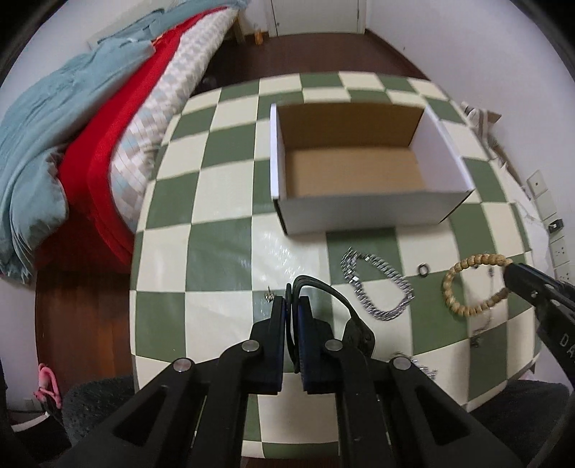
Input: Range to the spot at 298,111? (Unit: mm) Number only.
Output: 220
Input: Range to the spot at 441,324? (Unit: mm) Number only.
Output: 178
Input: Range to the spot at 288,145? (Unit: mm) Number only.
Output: 260
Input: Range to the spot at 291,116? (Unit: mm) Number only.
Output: 225
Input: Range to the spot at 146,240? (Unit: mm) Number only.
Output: 246
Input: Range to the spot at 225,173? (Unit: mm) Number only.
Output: 265
